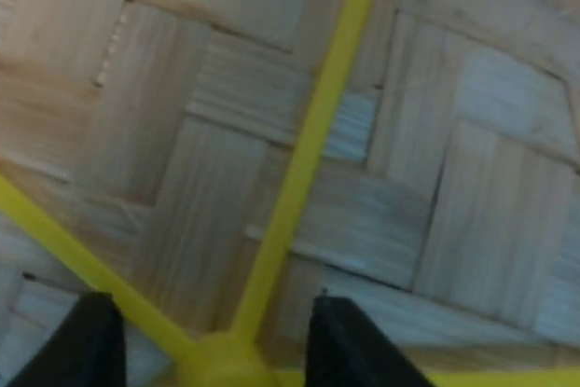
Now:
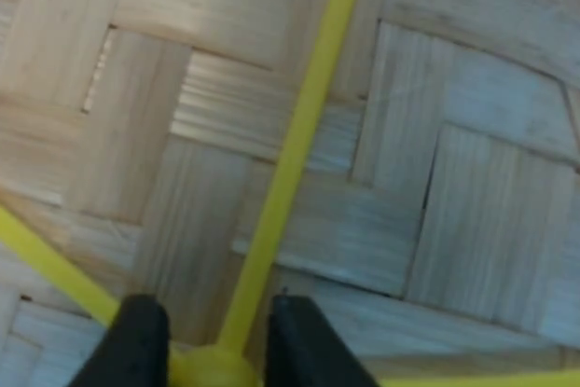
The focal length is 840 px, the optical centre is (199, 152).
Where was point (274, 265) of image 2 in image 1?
moved
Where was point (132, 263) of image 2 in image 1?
moved
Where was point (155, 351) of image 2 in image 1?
on the gripper
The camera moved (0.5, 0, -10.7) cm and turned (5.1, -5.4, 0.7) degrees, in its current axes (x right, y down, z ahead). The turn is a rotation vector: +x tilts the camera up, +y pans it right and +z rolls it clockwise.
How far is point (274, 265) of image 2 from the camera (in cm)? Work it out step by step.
Same point in image 1: it moved, so can't triangulate
Estimated depth ≈ 12.4 cm
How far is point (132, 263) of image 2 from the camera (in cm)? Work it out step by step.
Same point in image 1: it moved, so can't triangulate
Estimated depth ≈ 12.4 cm
